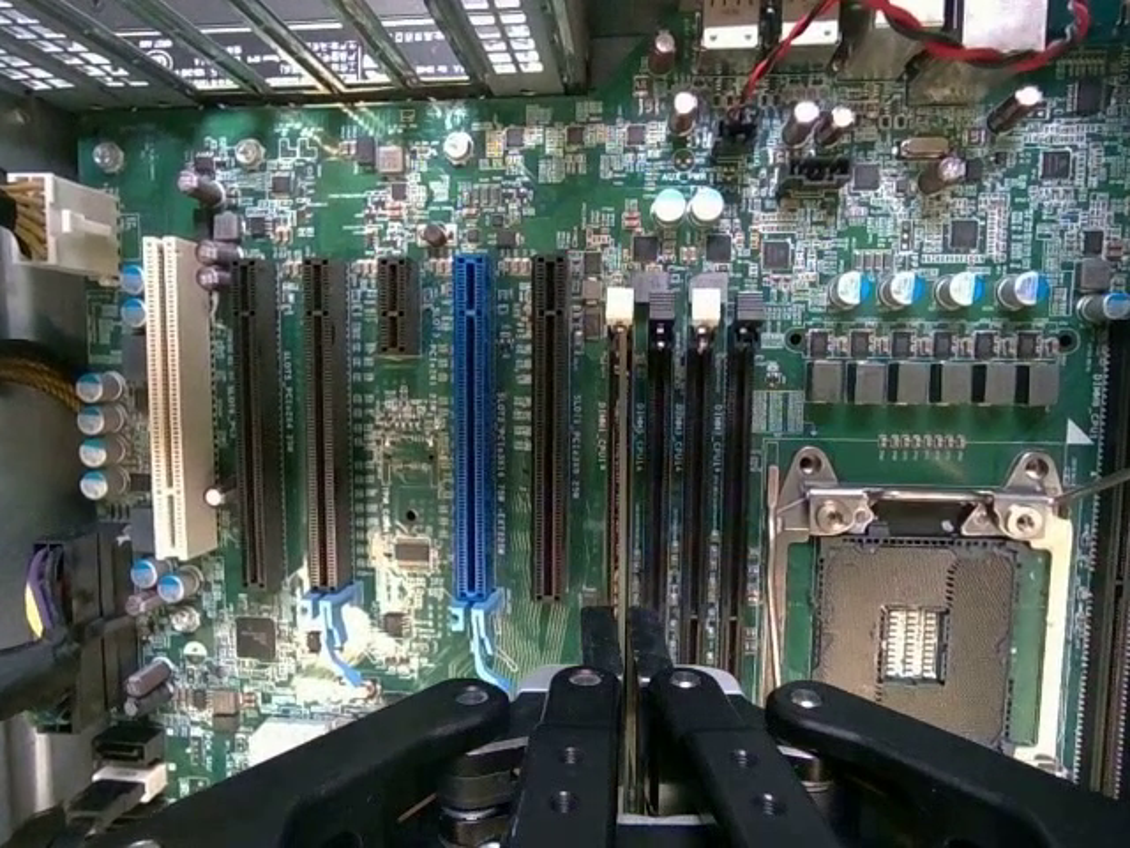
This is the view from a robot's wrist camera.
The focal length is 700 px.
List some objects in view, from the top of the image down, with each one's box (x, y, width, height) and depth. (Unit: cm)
1. green computer motherboard: [81, 51, 1049, 744]; 18.3 cm
2. white power connector: [9, 171, 111, 113]; 17.9 cm

